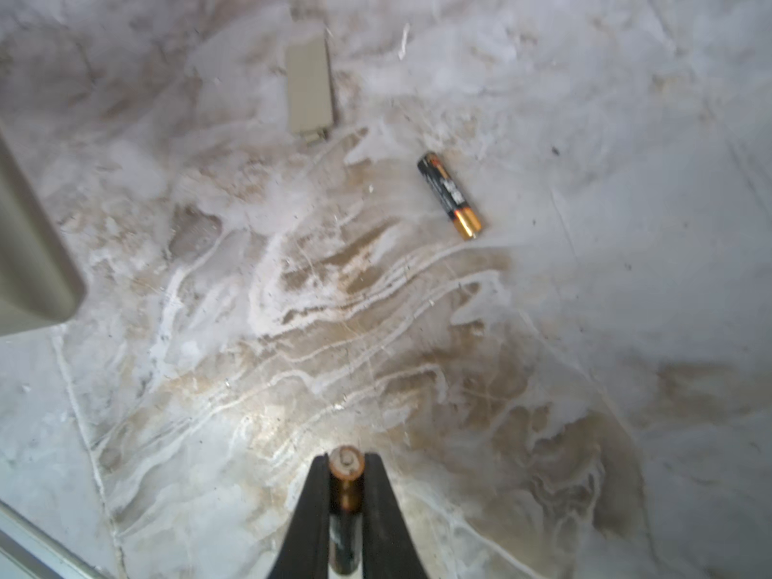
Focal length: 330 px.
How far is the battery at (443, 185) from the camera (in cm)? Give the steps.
Real span ≈ 4.5 cm
Opposite edges: (423, 155), (476, 236)
Span in the image = √((476 − 423)² + (236 − 155)²) = 97 px
Depth = focal length × real span / span in the image = 330 × 4.5 / 97 = 15.3 cm
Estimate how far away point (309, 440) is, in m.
0.160
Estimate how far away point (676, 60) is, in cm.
14.5
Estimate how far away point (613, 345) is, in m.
0.138
